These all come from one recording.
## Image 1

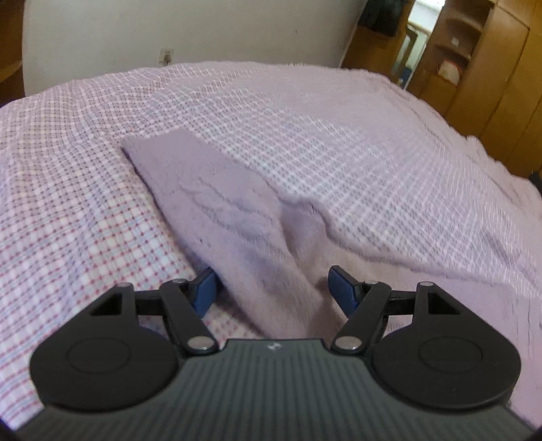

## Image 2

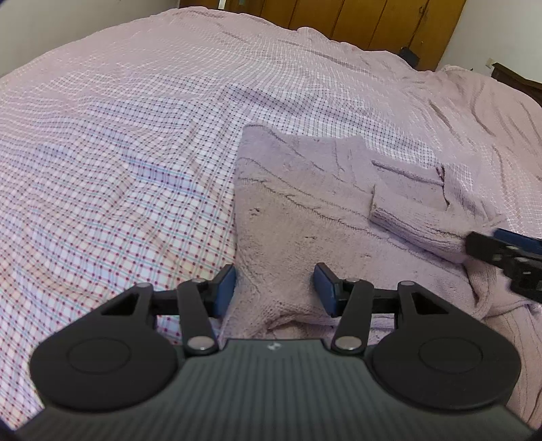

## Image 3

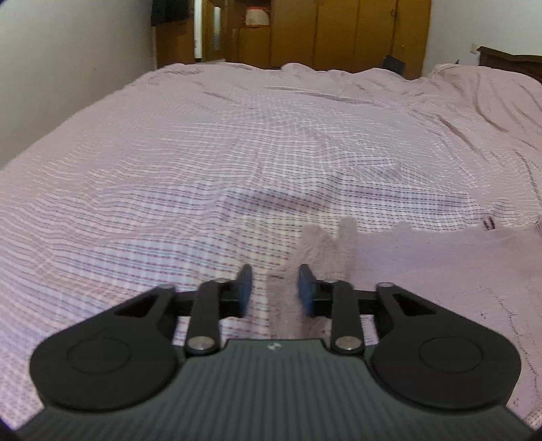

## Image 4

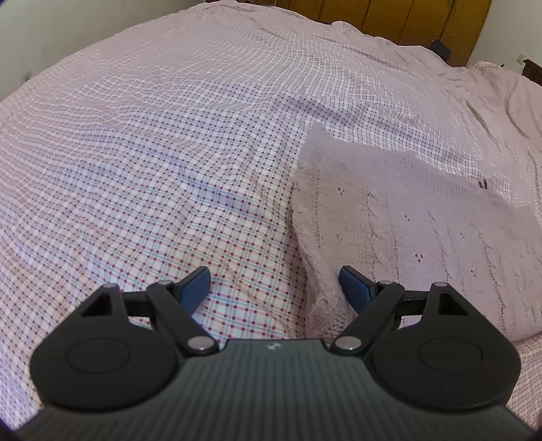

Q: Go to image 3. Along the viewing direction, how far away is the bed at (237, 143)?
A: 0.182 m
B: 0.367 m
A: B
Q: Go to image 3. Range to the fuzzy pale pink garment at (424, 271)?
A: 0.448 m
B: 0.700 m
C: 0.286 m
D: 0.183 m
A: D
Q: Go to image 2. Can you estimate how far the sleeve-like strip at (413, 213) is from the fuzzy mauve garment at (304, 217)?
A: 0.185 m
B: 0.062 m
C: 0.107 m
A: C
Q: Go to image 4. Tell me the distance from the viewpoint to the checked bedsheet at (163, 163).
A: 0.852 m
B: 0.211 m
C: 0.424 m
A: B
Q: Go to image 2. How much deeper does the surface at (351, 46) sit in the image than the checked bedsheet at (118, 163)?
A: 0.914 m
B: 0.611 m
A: A
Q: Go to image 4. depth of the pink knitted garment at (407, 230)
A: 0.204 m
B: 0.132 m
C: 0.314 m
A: A
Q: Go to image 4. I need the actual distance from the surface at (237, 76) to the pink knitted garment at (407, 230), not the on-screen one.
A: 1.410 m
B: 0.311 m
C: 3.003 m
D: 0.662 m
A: B
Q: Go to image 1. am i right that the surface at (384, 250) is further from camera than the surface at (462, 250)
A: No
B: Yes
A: A
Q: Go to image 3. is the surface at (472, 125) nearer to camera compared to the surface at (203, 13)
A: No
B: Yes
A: B
